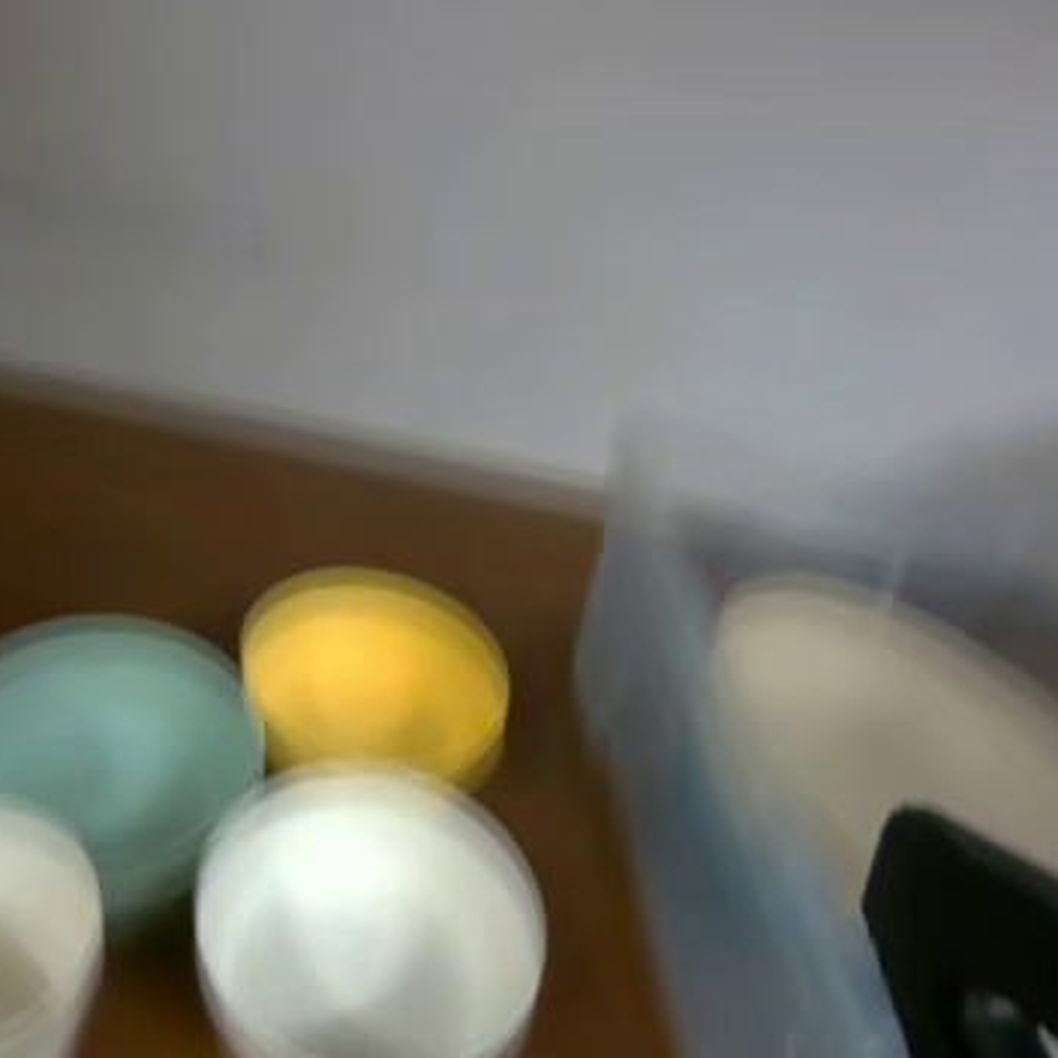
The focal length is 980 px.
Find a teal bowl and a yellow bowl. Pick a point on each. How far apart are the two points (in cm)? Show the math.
Teal bowl: pixel (94, 725), depth ~ 41.7 cm
Yellow bowl: pixel (374, 662), depth ~ 48.2 cm
Offset in the image plane ~ 11.8 cm
Depth offset = 48.2 - 41.7 = 6.5 cm
Total distance = sqrt(offset in the image plane**2 + depth offset**2) = sqrt(11.8**2 + 6.5**2) = 13.5 cm
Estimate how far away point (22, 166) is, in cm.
60.1
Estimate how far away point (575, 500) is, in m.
0.687
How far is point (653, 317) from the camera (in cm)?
63.8
